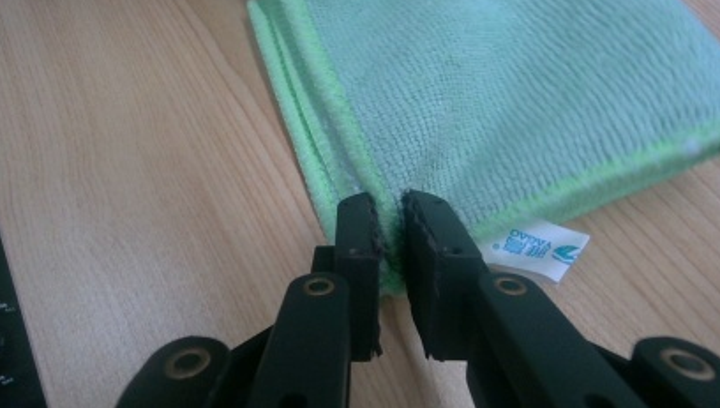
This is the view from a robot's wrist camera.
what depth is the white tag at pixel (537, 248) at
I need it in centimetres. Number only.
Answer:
9.8
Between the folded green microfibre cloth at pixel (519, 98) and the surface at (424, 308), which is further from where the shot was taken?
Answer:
folded green microfibre cloth at pixel (519, 98)
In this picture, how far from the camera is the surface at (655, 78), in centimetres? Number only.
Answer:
10.6
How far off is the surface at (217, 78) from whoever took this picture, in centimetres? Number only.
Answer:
14.0
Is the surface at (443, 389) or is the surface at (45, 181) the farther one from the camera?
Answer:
surface at (45, 181)
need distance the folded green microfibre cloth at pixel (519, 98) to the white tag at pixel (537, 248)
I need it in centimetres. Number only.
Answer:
4.7
